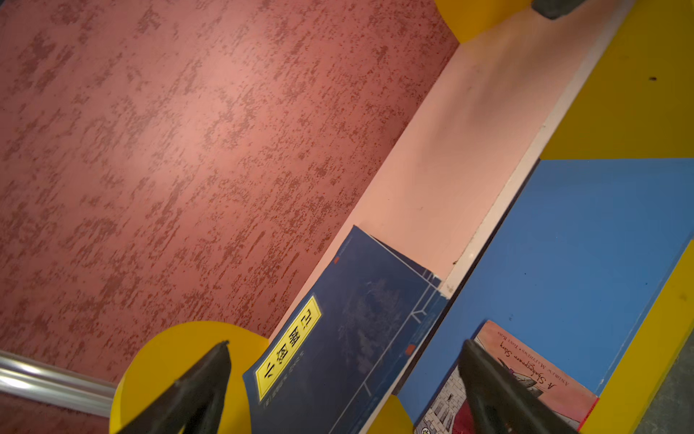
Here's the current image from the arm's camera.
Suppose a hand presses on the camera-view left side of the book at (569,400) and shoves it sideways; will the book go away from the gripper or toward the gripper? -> away from the gripper
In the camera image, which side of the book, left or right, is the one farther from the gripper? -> right
